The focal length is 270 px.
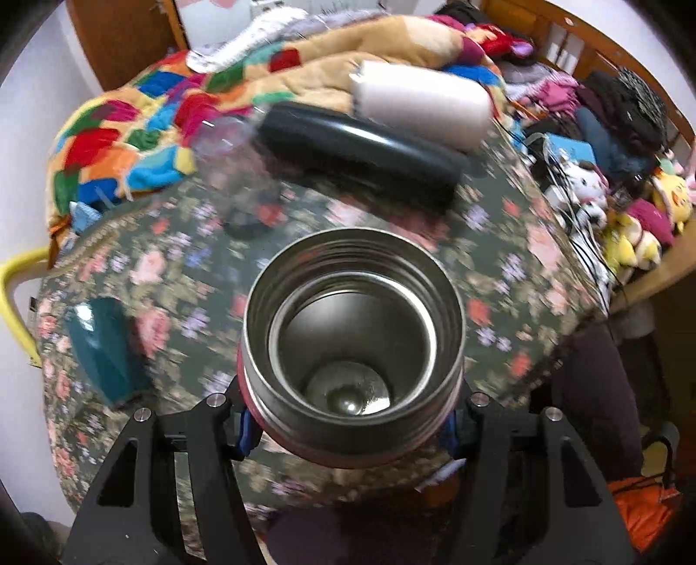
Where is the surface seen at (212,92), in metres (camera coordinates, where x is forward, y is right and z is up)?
(0.473, -0.336, 0.462)

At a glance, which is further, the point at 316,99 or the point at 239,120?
the point at 316,99

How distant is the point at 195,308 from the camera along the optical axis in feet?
0.670

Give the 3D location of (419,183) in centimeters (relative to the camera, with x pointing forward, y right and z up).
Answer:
(18.7, 5.3, 7.3)

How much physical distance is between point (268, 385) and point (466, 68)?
0.756 metres

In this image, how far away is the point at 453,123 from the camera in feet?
0.675

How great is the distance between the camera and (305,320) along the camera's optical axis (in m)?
0.100

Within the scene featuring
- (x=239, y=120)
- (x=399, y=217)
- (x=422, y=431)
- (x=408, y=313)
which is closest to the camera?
(x=422, y=431)

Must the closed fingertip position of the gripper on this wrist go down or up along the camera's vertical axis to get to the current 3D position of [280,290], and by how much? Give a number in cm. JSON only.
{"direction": "up", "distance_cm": 3.1}

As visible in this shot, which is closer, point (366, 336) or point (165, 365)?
point (366, 336)

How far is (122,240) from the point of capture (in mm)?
235

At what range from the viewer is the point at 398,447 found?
0.216 feet

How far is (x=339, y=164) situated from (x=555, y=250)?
23.5cm

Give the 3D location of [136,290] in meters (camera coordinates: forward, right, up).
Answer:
(0.212, -0.219, -0.011)

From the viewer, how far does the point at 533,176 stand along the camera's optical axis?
48.0 cm

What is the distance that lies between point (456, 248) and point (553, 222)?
0.767 feet

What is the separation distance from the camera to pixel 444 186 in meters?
0.180

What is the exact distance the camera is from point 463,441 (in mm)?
61

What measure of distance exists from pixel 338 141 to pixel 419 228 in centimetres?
10.1

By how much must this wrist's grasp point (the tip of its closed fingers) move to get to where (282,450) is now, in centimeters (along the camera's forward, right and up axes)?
(3.6, -4.9, -9.3)

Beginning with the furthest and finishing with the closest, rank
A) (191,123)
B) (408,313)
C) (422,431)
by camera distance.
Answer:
(191,123), (408,313), (422,431)

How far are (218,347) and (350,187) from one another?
183mm

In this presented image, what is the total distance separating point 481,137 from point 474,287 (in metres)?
0.151

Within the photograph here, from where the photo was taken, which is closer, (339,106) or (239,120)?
(239,120)

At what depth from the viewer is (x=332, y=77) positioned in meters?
0.443

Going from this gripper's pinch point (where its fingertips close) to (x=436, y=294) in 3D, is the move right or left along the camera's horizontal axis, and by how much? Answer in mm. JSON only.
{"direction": "right", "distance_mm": 30}

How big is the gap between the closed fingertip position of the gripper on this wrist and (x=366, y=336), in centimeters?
3.2
